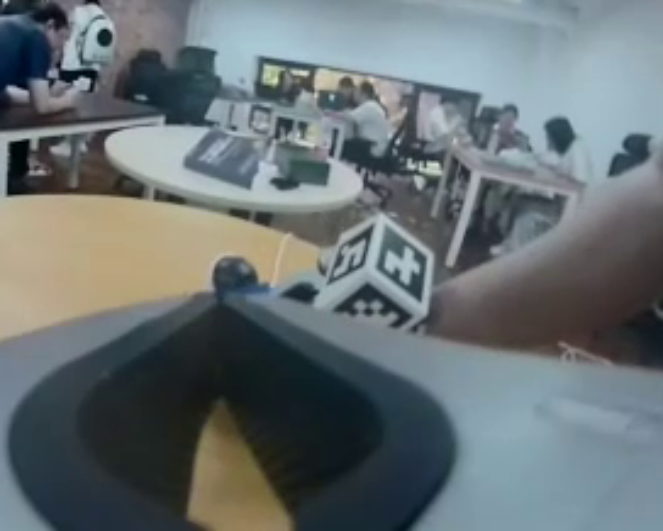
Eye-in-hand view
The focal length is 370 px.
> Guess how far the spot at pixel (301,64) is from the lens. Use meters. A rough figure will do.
Around 4.26 meters
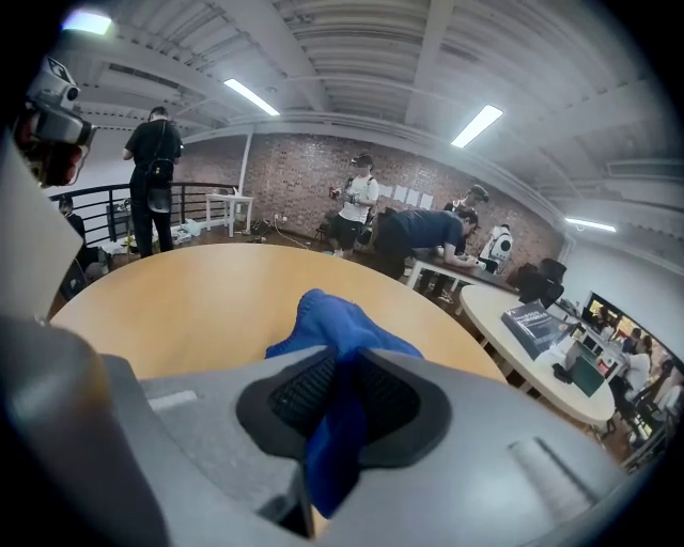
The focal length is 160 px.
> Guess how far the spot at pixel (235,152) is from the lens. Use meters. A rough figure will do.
Around 2.92 meters
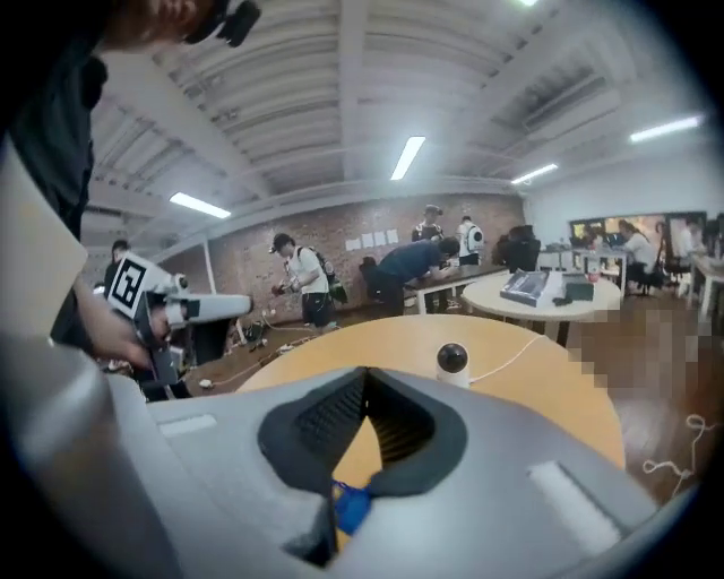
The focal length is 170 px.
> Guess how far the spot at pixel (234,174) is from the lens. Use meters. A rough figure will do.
Around 1.73 meters
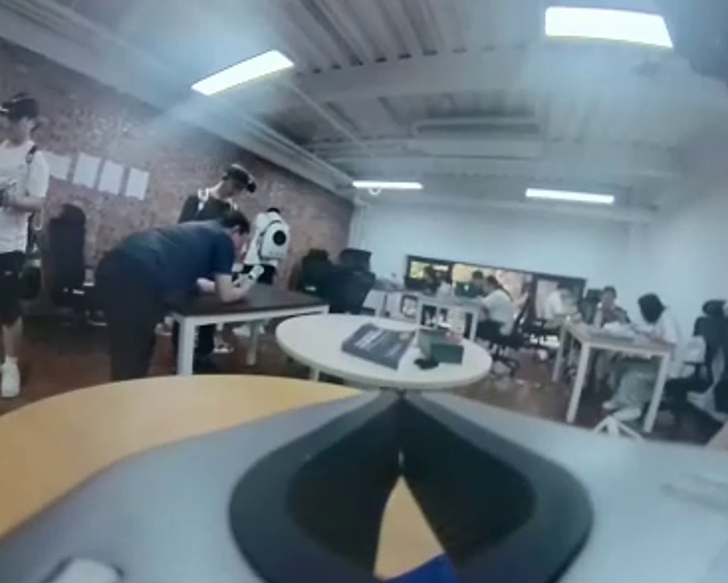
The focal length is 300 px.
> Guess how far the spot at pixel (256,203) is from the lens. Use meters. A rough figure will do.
Around 3.91 meters
